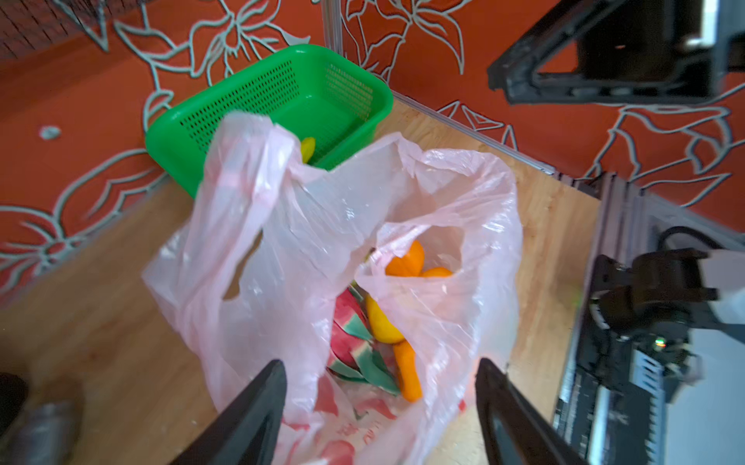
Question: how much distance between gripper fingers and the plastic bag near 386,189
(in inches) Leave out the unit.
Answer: 8.2

